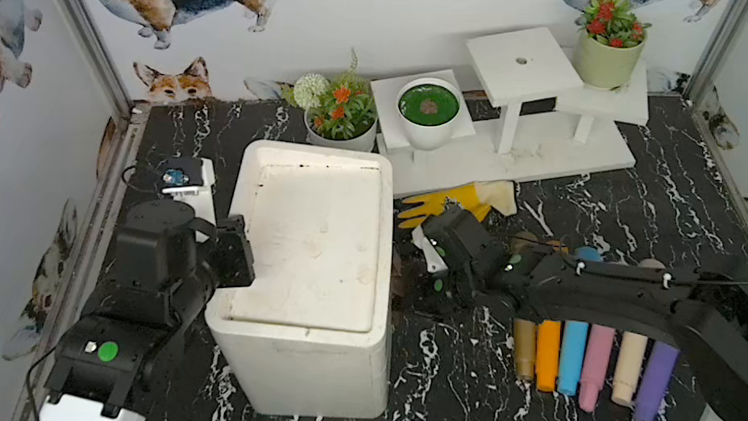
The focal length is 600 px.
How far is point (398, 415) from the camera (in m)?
0.847
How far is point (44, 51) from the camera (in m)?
0.919
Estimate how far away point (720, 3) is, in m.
1.121
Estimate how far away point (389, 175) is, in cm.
80.4
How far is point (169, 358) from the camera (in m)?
0.495
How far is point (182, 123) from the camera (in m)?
1.216
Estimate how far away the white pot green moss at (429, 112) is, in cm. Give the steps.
True span ~ 11.9 cm
Edge pixels: (429, 74), (429, 150)
Span in the image = 150 - 74 = 76 px
Distance = focal length * true span / span in the image = 600 * 11.9 / 76 = 93.9 cm
